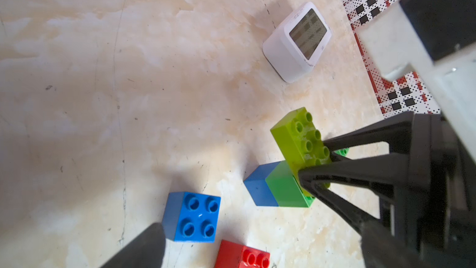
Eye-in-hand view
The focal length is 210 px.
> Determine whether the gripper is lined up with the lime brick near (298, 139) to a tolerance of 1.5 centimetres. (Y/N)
N
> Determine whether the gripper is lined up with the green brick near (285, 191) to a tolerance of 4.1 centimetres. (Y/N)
N
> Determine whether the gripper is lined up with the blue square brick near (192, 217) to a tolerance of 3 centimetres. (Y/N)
N
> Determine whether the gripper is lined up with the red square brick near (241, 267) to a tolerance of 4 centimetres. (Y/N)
N
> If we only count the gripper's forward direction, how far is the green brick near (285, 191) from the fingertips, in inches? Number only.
3.3
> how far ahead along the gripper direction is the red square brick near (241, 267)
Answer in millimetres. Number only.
37
